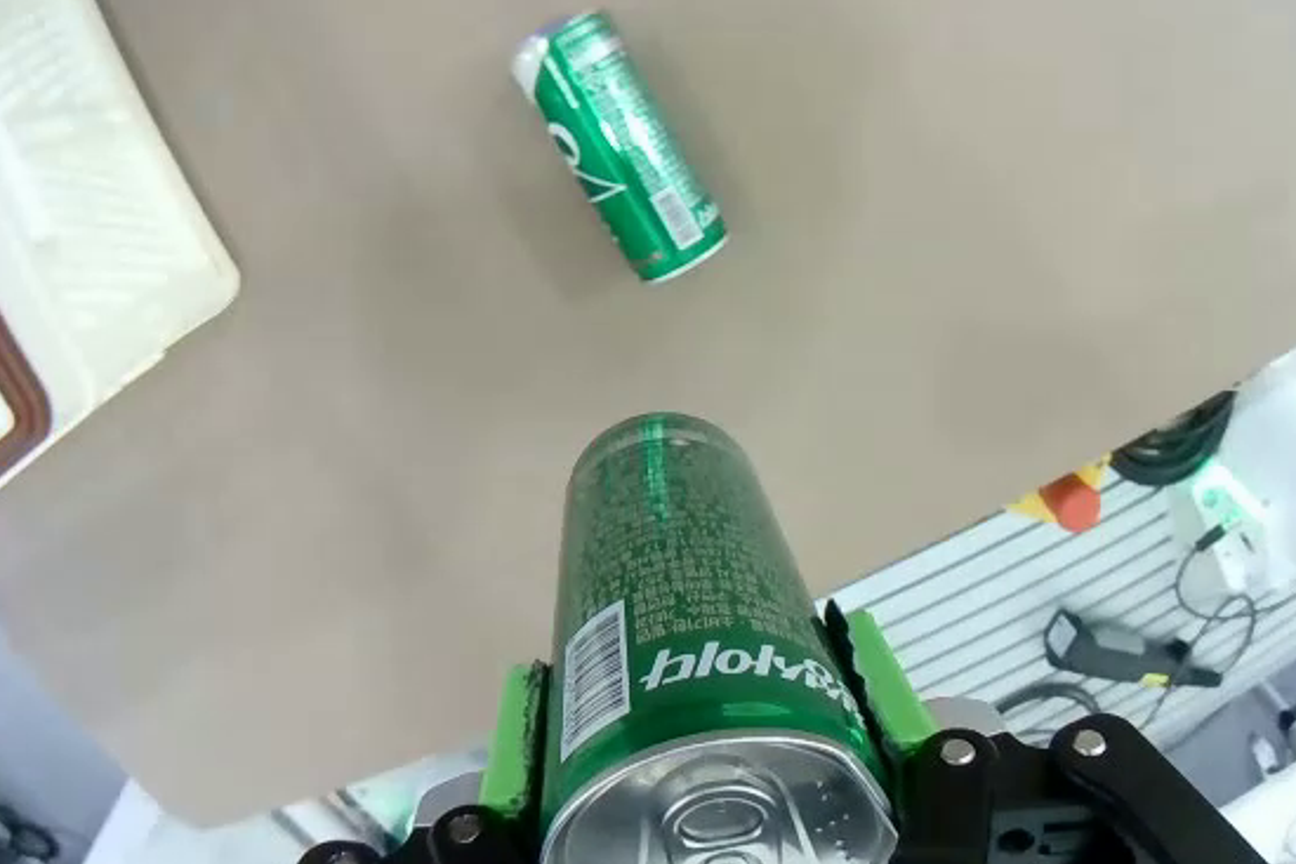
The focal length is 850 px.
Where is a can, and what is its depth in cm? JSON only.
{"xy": [578, 74], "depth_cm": 36.1}
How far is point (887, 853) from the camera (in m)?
0.104
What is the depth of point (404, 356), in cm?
46.7
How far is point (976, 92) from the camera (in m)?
0.414
